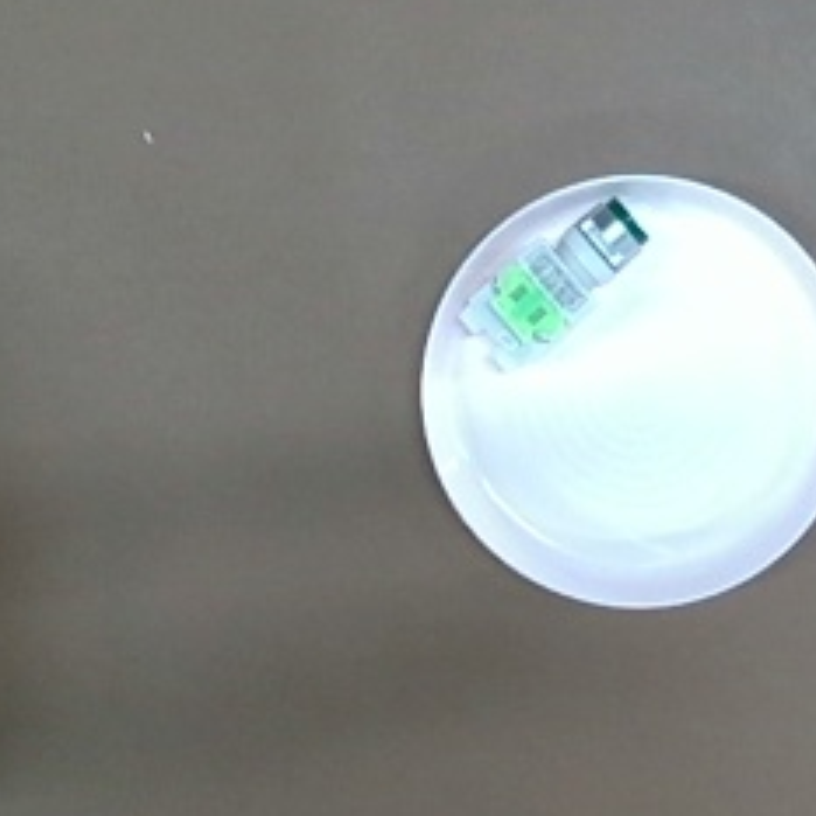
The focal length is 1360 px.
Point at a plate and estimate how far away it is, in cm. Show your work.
Location: (660, 457)
Opposite edges: (639, 176), (639, 607)
Size in pixels = 607 - 176 = 431 px
Actual size: about 18.4 cm
Distance = focal length * actual size / size in pixels = 1360 * 18.4 / 431 = 58.1 cm
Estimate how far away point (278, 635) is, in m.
0.614
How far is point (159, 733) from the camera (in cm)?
62.3
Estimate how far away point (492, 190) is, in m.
0.582
